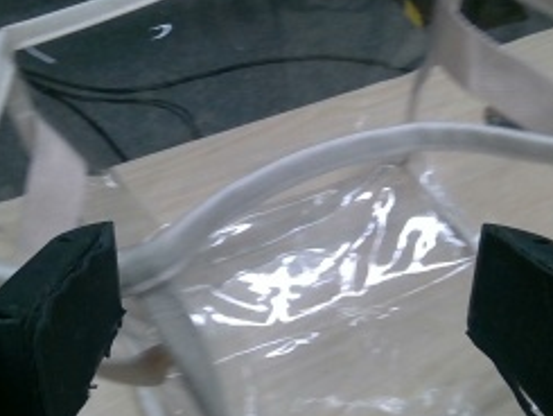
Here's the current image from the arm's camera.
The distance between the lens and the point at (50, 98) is 129 cm.
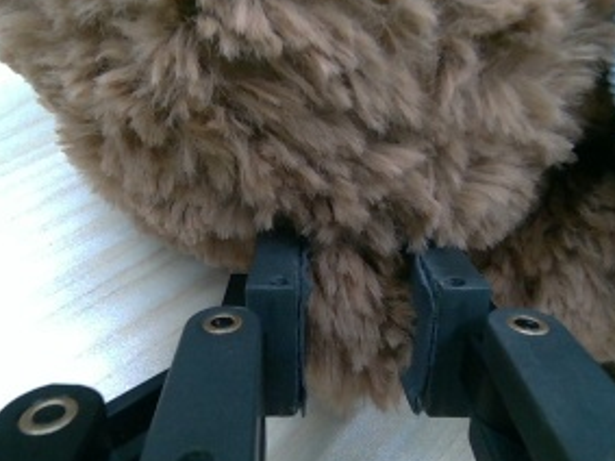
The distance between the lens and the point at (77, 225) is 13 cm.
